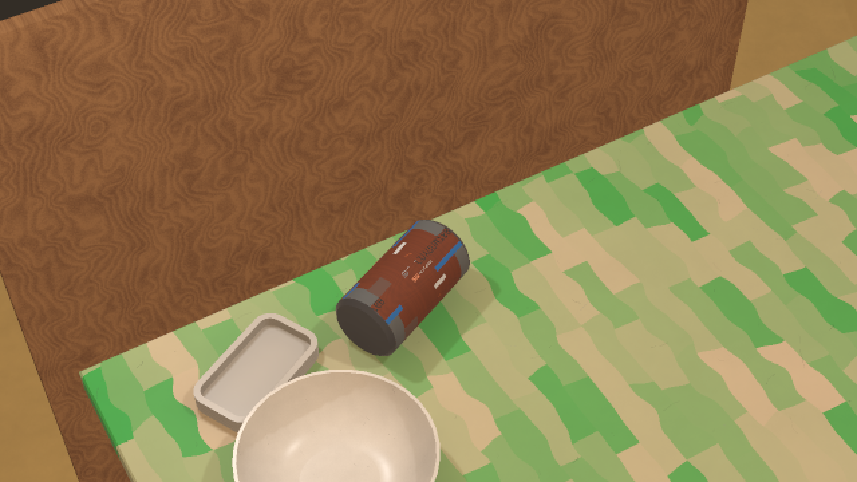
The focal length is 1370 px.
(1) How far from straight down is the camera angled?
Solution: 42 degrees
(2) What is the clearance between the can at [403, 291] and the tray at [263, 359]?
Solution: 2.3 cm
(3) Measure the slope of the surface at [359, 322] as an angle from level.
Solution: 90 degrees
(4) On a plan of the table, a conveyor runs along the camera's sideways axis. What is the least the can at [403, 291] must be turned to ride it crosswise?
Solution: 36 degrees
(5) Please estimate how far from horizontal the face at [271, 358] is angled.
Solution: 0 degrees
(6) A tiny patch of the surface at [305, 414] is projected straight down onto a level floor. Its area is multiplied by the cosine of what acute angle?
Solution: 44 degrees
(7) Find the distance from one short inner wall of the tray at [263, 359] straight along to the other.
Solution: 10.1 cm
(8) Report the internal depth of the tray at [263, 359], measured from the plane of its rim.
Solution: 1.0 cm
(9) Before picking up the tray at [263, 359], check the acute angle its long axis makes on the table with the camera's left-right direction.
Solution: 57 degrees
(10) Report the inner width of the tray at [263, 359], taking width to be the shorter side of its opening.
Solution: 5.4 cm
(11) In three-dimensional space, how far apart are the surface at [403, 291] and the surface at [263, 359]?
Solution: 14.1 cm
